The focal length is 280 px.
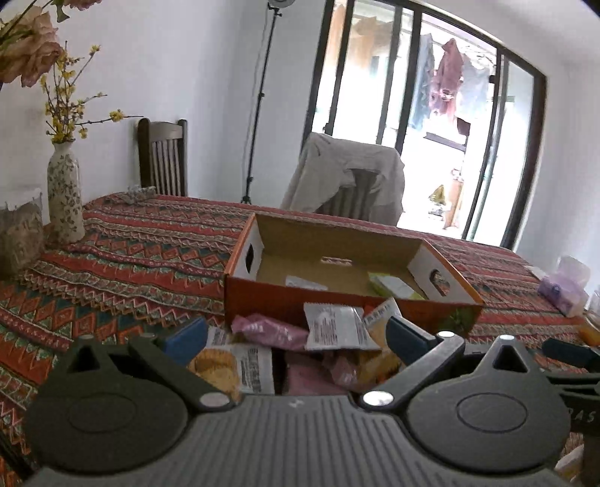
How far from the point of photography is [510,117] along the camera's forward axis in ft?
6.763

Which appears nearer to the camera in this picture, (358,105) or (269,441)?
(269,441)

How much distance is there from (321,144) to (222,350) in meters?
1.166

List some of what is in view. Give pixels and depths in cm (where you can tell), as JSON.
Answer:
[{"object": "vase", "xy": [65, 194], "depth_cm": 36.4}, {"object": "patterned cloth", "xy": [143, 259], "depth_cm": 40.8}, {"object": "open box", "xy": [349, 299], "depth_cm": 28.5}, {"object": "yellow-green packet", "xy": [393, 286], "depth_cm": 40.8}, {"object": "white pouch", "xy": [335, 331], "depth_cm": 23.3}, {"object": "white packet", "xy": [303, 281]}]

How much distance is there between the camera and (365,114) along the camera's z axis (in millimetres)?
1967

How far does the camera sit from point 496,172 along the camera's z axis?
2127 millimetres

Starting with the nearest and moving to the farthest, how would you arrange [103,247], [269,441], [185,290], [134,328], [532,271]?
1. [269,441]
2. [134,328]
3. [185,290]
4. [103,247]
5. [532,271]

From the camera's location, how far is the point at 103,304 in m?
0.288

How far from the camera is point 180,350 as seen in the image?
99 mm

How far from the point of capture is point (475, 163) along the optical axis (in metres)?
3.283

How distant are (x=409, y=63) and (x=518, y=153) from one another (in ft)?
4.893

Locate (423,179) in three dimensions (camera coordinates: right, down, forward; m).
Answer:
(1.756, -0.985, 3.555)

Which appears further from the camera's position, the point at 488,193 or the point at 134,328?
the point at 488,193

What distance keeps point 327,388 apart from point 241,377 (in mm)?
73

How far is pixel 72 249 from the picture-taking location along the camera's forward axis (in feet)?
1.251

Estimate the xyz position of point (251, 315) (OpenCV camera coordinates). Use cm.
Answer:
(-4.8, 6.8, 28.2)

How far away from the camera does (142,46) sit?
24.06 inches

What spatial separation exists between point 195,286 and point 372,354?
0.260 m
